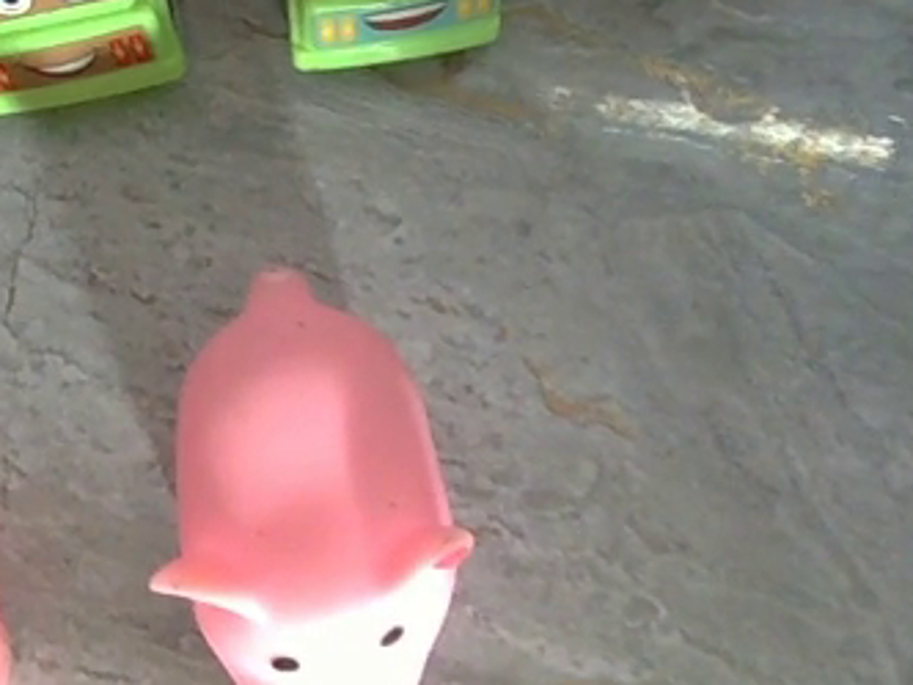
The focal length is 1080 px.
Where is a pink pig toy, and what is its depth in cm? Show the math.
Pixel: (323, 546)
Endpoints: (176, 479), (453, 522)
Size in the image = √((453 - 176)² + (522 - 479)²) = 280 px
Physical size ≈ 3.1 cm
Distance from the camera = focal length · physical size / size in the image = 1080 · 3.1 / 280 = 12.0 cm
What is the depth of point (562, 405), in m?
0.140
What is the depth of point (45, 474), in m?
0.140
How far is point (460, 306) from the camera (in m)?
0.144
